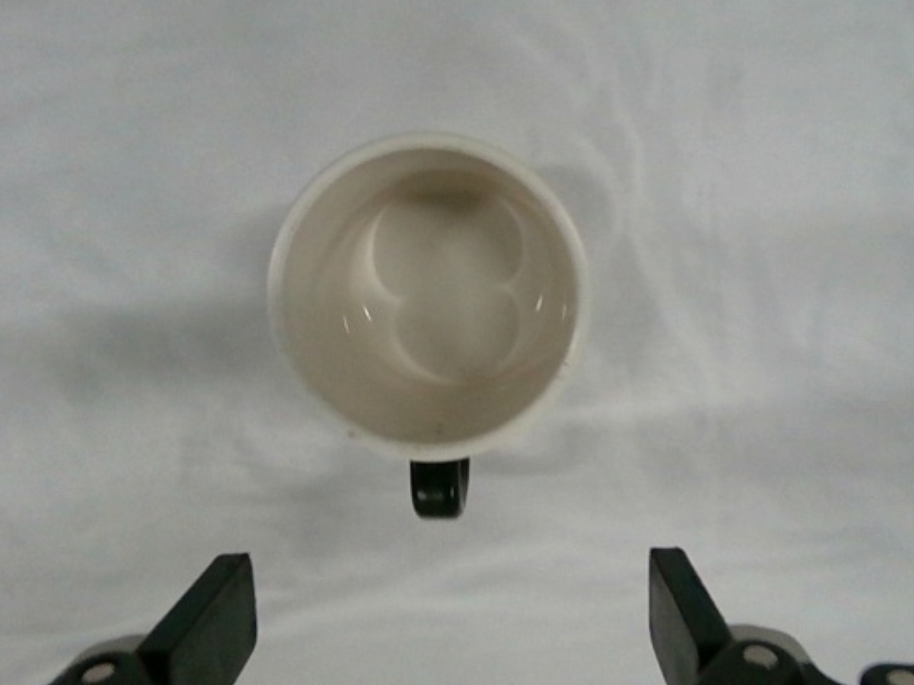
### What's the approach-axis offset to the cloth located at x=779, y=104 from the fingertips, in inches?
Approximately 4.6 inches.

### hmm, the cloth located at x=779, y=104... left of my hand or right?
Right for the cloth located at x=779, y=104.

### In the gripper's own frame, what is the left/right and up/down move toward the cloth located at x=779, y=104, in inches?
Go 4.9 inches to the right and 5.2 inches up.

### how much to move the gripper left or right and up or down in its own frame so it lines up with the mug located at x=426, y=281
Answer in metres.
In the tool frame, pointing the fingers straight at the mug located at x=426, y=281 calls for a shift of 0.018 metres to the left and 0.062 metres up.

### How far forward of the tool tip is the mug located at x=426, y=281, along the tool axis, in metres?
Roughly 0.123 metres.

